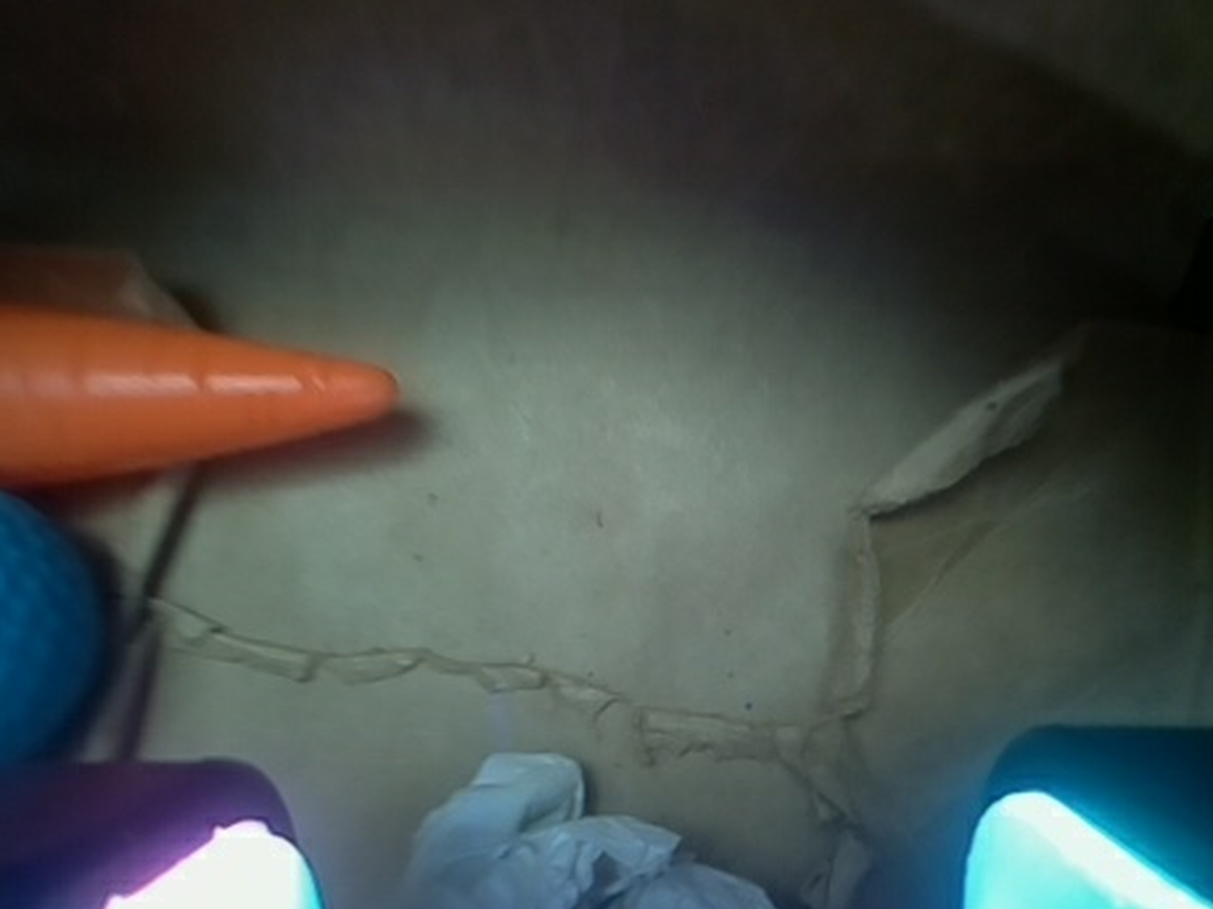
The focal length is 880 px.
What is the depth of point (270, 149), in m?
0.128
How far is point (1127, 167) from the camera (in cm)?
10.8
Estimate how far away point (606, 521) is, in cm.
12.6
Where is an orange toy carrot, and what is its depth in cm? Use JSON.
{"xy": [3, 395], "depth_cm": 10.8}
